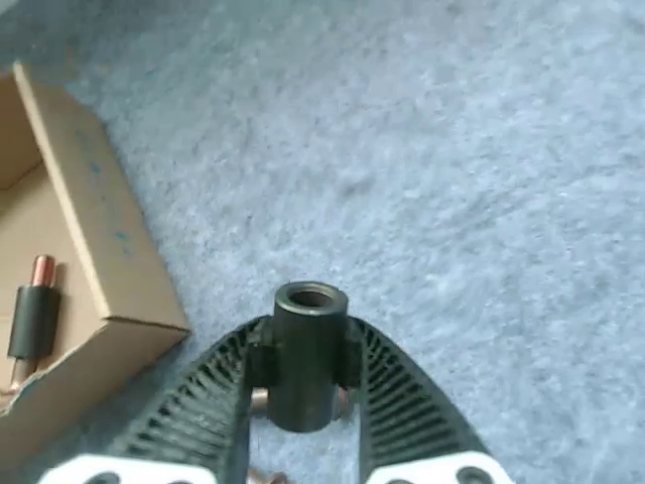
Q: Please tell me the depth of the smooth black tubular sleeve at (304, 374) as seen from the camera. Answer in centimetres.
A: ~11.3cm
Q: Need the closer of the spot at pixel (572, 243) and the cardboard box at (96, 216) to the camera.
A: The spot at pixel (572, 243)
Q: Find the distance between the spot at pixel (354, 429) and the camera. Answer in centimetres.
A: ~17.5cm
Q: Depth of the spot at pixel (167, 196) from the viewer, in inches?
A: ~9.3in
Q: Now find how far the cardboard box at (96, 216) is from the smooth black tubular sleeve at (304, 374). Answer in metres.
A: ~0.135m
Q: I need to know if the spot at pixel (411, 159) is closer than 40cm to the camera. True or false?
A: True
